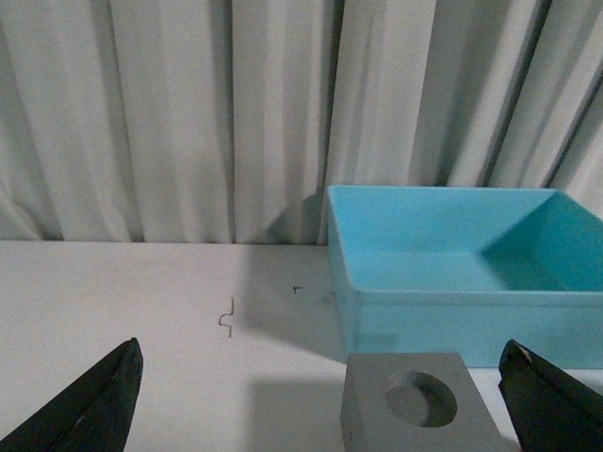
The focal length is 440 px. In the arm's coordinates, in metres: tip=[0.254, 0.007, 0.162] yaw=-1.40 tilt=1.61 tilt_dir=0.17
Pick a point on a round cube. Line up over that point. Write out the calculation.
Round cube: at (421, 445)
Going straight down, the gripper lands: below the image
Offset right in the image ≈ 0.092 m
Offset up in the image ≈ 0.107 m
Image right, in the arm's axes = (cos(yaw), sin(yaw)) = (cos(-1.40), sin(-1.40)) = (0.170, -0.985)
Image up, in the arm's axes = (-sin(yaw), cos(yaw)) = (0.985, 0.170)
Move = offset right × image right + offset up × image up = 0.092 × (0.170, -0.985) + 0.107 × (0.985, 0.170) = (0.121, -0.072) m
Target = tip + move = (0.254, 0.007) + (0.121, -0.072) = (0.375, -0.065) m
Length of the move = √(0.121² + (-0.072)²) = 0.141 m
Lined up already (within 0.02 m)? 0.141 ≥ 0.02, so no
